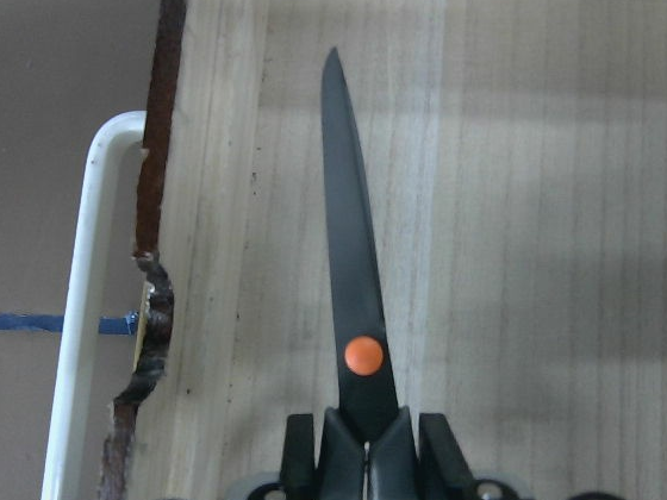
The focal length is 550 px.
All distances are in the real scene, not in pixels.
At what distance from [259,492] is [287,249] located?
11.9cm

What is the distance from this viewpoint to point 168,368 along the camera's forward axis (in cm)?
16.6

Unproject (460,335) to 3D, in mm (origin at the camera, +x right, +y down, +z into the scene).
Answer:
(50, 34, 218)

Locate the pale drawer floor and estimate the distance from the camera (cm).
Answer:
[534,204], 22.4 cm

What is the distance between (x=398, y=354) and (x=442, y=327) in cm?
2.0

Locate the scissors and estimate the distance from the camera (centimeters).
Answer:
[349,264], 15.7 centimeters

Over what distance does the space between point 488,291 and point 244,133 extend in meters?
0.115

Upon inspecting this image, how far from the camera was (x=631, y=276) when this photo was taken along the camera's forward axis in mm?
221

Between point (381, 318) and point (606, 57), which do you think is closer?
point (381, 318)

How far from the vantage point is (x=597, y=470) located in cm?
21.3

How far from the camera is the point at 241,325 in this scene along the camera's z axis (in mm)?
218

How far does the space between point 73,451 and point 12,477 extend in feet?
0.526

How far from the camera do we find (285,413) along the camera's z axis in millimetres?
214

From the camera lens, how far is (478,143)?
0.746ft

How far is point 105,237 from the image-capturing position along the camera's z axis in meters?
0.200

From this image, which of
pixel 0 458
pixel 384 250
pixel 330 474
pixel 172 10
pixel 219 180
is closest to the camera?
pixel 330 474

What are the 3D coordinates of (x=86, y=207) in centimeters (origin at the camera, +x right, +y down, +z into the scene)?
(-8.7, -1.5, 19.3)

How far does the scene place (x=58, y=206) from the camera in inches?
12.85

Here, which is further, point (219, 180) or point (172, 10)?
point (219, 180)
